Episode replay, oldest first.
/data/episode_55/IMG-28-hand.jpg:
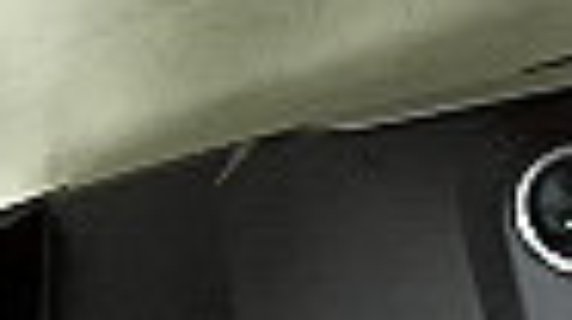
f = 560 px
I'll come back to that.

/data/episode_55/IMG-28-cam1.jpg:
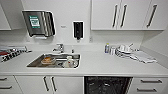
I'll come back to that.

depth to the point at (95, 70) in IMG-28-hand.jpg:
683 mm
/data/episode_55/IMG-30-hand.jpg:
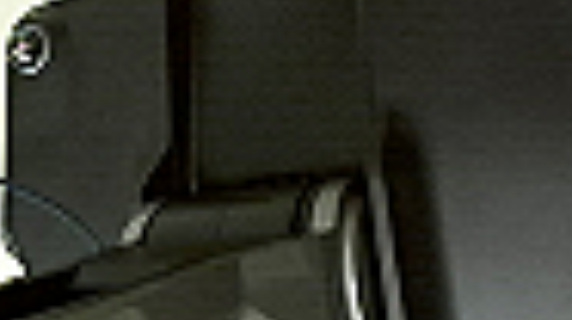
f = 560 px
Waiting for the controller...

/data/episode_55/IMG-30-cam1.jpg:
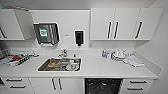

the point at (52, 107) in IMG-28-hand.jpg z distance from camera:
712 mm
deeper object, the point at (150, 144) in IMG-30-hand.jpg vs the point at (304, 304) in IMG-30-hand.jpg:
The point at (150, 144) in IMG-30-hand.jpg
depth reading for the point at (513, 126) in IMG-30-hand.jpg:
387 mm
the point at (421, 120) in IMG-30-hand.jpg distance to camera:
404 mm
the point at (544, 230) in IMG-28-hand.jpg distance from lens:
234 mm
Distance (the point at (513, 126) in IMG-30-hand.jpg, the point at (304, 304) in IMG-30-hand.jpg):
192 mm
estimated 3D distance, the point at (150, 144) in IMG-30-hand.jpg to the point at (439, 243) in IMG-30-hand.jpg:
270 mm
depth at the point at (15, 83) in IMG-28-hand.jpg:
736 mm
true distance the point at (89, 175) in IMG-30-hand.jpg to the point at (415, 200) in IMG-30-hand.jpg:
320 mm
